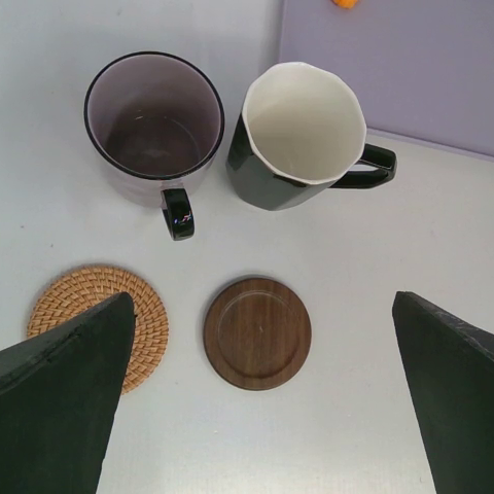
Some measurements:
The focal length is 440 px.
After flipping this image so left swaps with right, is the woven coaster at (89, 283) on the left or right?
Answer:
right
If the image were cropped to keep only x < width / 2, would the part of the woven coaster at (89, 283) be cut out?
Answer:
no
